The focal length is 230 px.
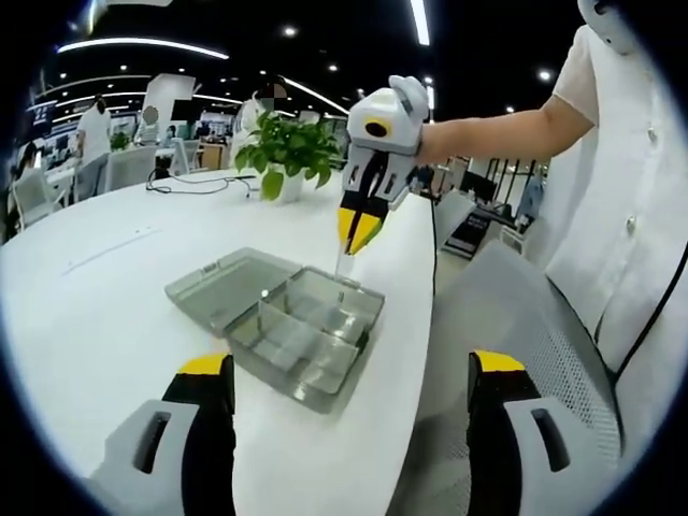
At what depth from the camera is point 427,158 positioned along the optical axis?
0.261 m

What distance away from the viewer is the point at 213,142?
12.380ft

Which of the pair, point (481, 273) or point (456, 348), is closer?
point (456, 348)

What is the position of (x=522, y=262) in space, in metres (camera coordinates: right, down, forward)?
(0.246, 0.008, 0.251)

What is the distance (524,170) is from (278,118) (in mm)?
4820

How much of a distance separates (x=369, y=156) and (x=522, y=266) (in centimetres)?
25.5

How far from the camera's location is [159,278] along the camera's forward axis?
0.258 metres

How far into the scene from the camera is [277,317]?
0.716ft

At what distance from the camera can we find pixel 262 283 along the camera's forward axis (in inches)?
11.45

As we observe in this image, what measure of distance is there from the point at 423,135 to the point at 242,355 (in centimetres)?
31.6

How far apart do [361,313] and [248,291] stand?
0.496 feet

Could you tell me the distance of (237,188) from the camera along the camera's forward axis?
78.7 centimetres

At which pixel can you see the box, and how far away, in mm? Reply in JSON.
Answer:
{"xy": [282, 378], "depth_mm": 159}

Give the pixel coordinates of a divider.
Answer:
(344, 263)

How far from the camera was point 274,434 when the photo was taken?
0.460 ft

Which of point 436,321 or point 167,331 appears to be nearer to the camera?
point 167,331

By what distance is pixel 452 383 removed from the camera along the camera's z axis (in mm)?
218

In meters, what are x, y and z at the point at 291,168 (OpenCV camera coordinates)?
(-0.176, -0.275, 0.649)

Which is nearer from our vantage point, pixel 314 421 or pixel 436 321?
pixel 314 421
